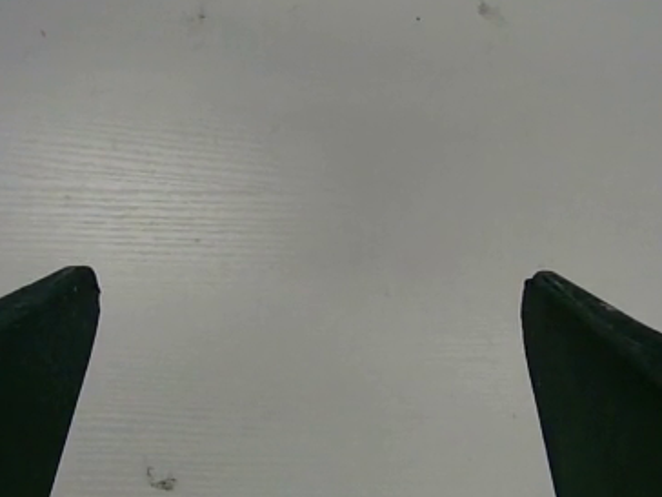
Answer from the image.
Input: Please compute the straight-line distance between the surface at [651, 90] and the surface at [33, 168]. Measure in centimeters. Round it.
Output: 40 centimeters
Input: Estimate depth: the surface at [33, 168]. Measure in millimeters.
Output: 401 millimeters
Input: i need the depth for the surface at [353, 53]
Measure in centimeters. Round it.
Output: 45 centimeters
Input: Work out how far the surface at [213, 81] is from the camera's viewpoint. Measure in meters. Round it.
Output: 0.43 meters
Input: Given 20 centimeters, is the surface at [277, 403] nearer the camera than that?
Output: no
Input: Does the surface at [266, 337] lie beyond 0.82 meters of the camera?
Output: no
